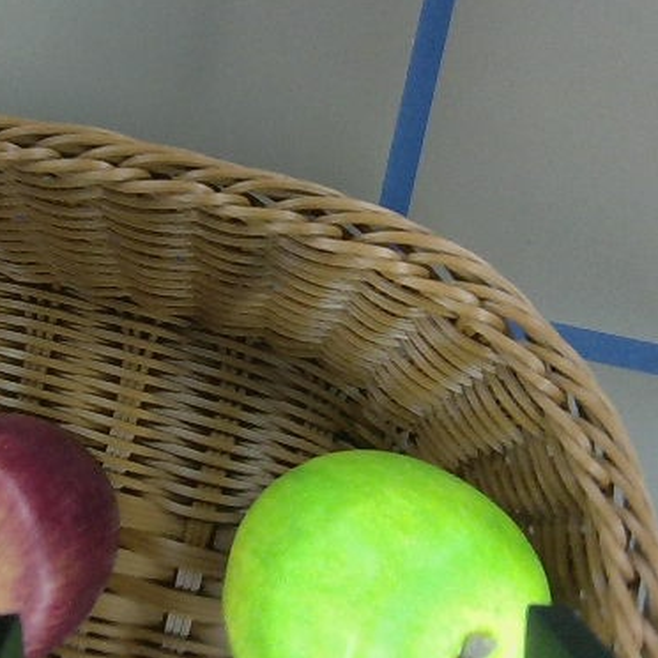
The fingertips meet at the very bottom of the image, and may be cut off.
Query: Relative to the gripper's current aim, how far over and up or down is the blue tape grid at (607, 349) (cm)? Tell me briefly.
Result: That's 11.4 centimeters to the right and 4.1 centimeters up.
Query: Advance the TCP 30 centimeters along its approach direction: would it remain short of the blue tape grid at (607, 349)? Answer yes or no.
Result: No
